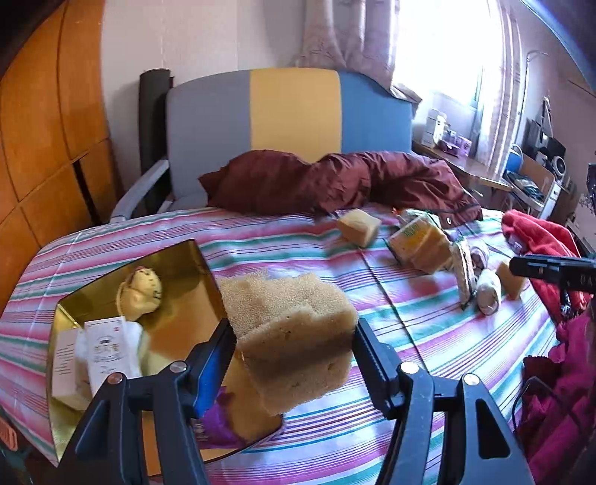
How much extra distance from the camera does the point at (234, 391) have compared with the big tan sponge at (294, 336)? Use a full sentence.
Measured from the camera, the point at (234, 391) sits behind the big tan sponge at (294, 336) by 10.2 cm.
Distance from camera to the yellow plush toy at (140, 293): does it exceed 51 cm?
No
Tell me the distance from the camera to the purple packet at (220, 425). Use a full sentence.
The camera is separated from the purple packet at (220, 425) by 15.0 cm.
If you measured from the camera, how much farther would the point at (204, 252) be than the point at (220, 438)? Use a full sentence.
Taking the point at (220, 438) as the reference, the point at (204, 252) is farther away by 21.0 cm.
Work out how far the point at (247, 332) is from the camera's viewpoint. Use a full sentence.
The camera sees the point at (247, 332) at a depth of 9.7 cm.
Can you tell how far the gold tray at (183, 261) is from the camera? Use a full sentence.
The distance between the camera and the gold tray at (183, 261) comes out to 30.9 cm.
distance from the gold tray at (183, 261) to the big tan sponge at (294, 336)? Use a full sentence.
The gold tray at (183, 261) and the big tan sponge at (294, 336) sit about 26.7 cm from each other.
